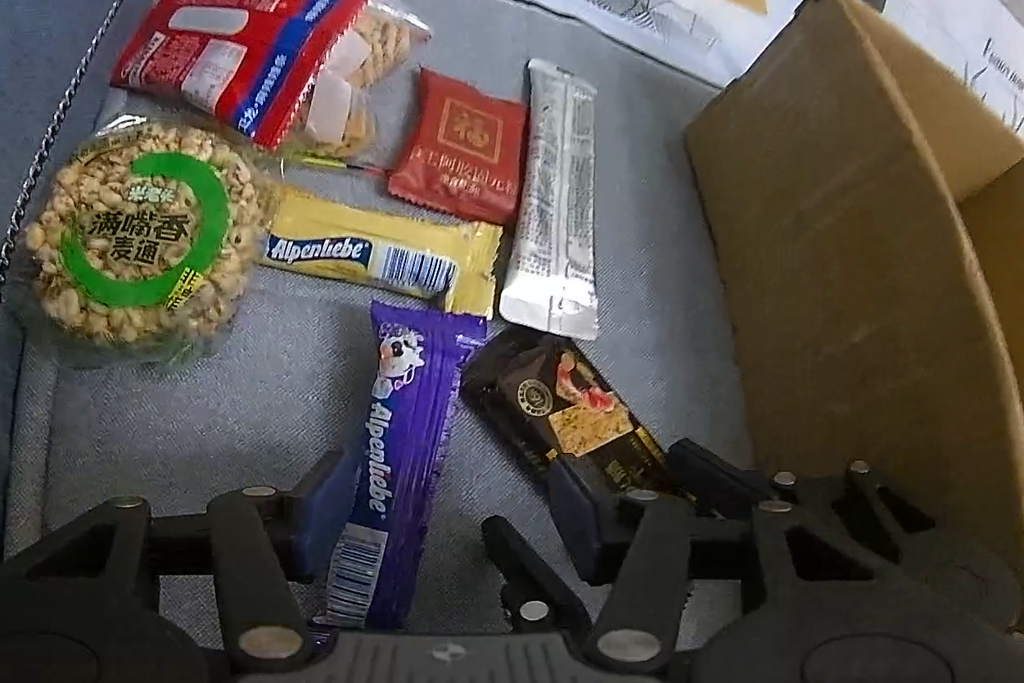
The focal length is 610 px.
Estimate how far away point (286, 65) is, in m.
0.184
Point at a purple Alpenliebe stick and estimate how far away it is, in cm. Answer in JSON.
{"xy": [394, 468], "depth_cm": 16.1}
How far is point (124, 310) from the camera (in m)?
0.159
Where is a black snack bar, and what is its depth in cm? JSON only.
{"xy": [566, 419], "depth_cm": 20.5}
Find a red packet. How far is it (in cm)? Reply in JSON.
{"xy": [459, 145], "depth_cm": 25.0}
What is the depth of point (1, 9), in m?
0.114
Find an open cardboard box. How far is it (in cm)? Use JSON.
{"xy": [872, 280], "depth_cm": 19.4}
